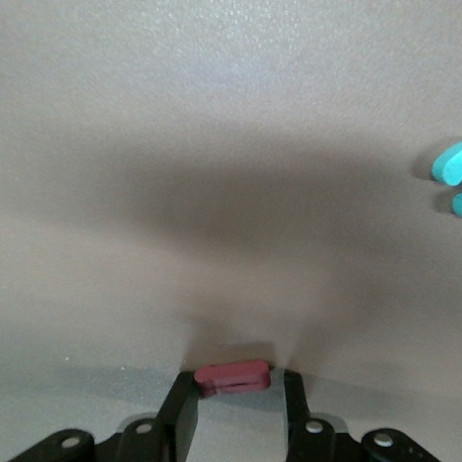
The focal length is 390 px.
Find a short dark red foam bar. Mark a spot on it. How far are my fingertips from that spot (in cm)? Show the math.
Where the fingertips would meet: at (238, 395), depth ≈ 16.4 cm
Short dark red foam bar: at (234, 374), depth ≈ 14.4 cm
Forward = object depth - fingertip depth = 14.4 - 16.4 = -2.0 cm
Right of the fingertips ≈ 0.0 cm
Down from the fingertips ≈ -1.5 cm
Distance = sqrt(forward^2 + right^2 + down^2) = sqrt((-2.0)^2 + 0.0^2 + (-1.5)^2) = 2.5 cm
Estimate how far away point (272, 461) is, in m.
0.17
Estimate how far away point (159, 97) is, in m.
0.12
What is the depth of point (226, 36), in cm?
11.1
